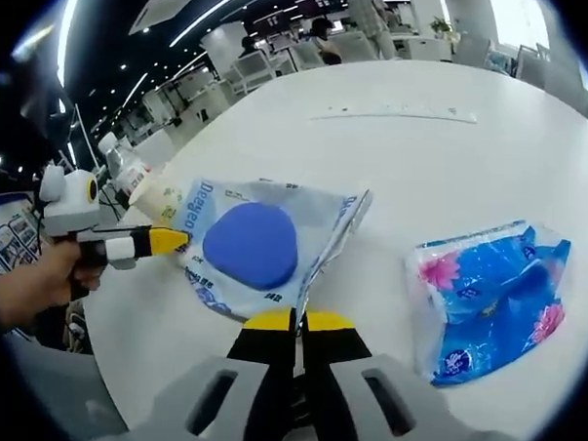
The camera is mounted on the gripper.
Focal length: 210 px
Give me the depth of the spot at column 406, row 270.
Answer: Maybe 13 cm.
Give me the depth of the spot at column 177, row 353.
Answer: Maybe 14 cm.
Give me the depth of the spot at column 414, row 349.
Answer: Maybe 9 cm.
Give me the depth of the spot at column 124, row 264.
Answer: Maybe 16 cm.
